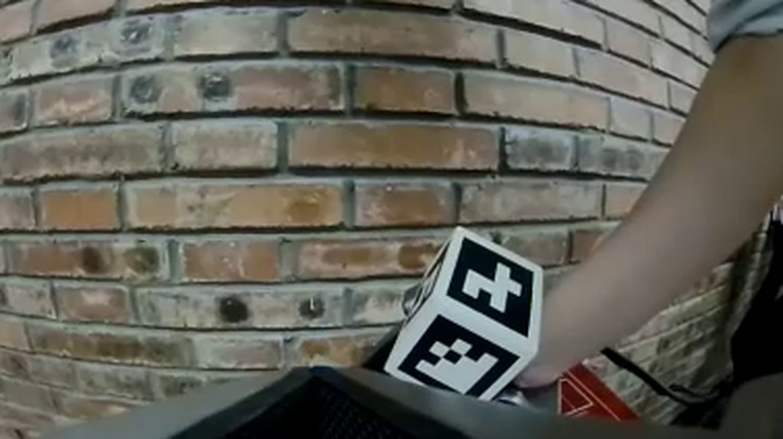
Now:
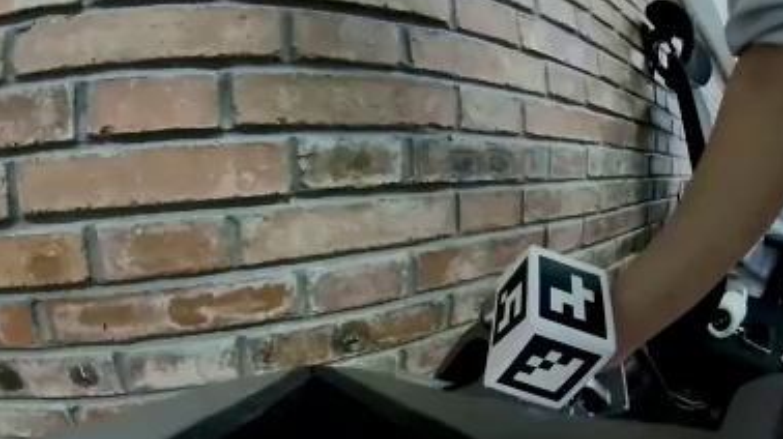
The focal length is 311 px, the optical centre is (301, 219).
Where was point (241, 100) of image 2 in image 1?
[470, 95]
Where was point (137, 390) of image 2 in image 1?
[354, 323]
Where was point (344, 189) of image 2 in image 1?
[533, 171]
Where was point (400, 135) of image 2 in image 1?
[571, 133]
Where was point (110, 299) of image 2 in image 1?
[354, 242]
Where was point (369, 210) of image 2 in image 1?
[547, 189]
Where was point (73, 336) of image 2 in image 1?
[313, 272]
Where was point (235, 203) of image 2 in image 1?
[460, 174]
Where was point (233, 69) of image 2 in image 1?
[464, 70]
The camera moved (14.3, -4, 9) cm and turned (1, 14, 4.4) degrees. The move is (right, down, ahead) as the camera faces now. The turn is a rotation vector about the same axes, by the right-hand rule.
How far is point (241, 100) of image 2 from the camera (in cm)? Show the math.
Same point in image 1: (470, 95)
Lens distortion: too large to triangulate
Depth by eye ≈ 24.9 cm
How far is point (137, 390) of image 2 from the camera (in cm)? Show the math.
Same point in image 1: (354, 323)
Lens distortion: too large to triangulate
Depth by eye ≈ 26.0 cm
